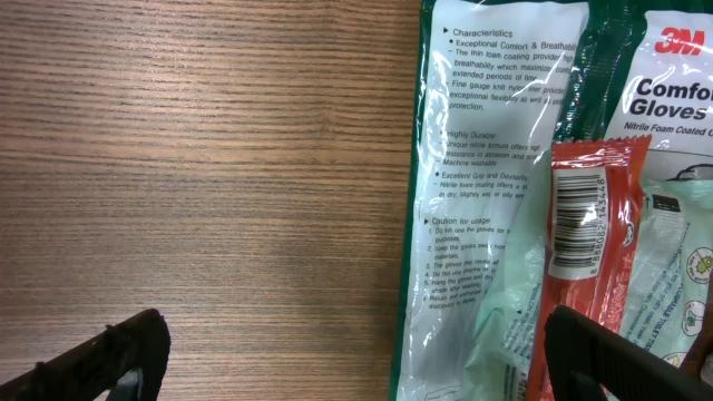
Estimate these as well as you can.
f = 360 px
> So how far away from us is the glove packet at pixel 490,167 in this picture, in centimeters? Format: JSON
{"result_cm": 13.4}
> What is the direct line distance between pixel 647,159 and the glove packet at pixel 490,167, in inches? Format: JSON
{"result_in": 2.3}
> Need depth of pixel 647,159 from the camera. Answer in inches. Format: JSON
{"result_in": 5.3}
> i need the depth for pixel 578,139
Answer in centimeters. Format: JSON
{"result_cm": 13.4}
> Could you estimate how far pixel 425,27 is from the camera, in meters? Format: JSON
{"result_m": 0.125}
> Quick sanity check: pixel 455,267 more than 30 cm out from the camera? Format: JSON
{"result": false}
